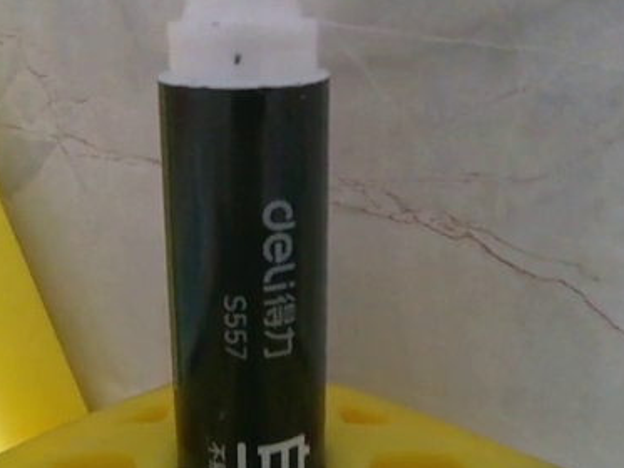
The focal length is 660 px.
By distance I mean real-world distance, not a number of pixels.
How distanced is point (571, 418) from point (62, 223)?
7.6cm

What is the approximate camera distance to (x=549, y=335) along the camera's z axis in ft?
0.297

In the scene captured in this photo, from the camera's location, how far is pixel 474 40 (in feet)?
0.266

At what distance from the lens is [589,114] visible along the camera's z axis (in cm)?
8.2

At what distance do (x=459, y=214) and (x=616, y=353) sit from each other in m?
0.027

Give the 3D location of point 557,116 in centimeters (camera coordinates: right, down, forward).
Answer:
(3.0, -1.5, 8.2)

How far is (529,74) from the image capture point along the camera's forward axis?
81mm

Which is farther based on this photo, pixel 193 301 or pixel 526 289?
pixel 526 289

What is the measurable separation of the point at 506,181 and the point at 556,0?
0.074ft

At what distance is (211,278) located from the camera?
0.053 m

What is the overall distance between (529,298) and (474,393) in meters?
0.015

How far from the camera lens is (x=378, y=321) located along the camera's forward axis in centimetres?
9.3

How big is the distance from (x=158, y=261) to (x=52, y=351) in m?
0.020

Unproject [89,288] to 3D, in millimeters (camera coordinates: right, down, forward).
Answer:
(-33, 8, 97)

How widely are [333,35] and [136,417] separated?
0.174ft

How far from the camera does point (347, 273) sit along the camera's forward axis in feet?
0.300

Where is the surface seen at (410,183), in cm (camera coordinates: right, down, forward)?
(1.3, -0.7, 8.7)

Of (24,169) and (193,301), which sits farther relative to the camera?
(24,169)

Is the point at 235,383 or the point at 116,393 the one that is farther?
the point at 116,393

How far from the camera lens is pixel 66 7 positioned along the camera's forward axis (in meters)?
0.086

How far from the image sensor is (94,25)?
0.086m
